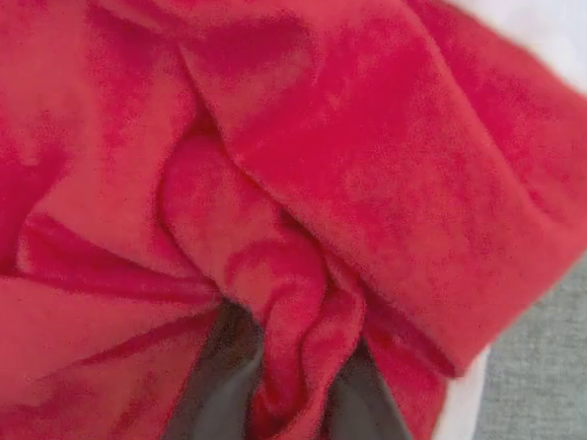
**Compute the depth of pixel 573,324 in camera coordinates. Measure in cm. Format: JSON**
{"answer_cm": 11.0}

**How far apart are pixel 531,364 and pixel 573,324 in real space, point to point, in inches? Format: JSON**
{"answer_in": 0.5}

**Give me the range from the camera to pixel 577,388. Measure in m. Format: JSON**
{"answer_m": 0.111}

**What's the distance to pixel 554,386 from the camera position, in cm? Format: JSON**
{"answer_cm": 11.1}

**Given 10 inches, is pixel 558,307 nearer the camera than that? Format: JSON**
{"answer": true}

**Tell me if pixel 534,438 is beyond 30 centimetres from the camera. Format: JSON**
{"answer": false}

